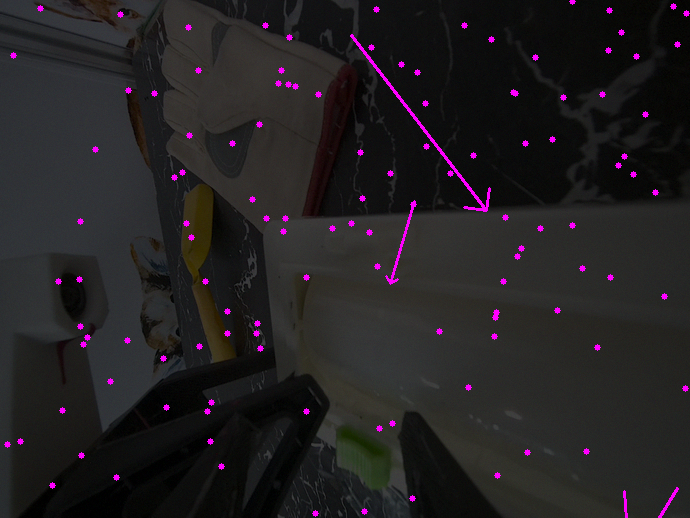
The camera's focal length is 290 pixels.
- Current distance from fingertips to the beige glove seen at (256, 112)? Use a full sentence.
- The straight-line distance between the gripper tips and the beige glove seen at (256, 112) is 21.1 cm.
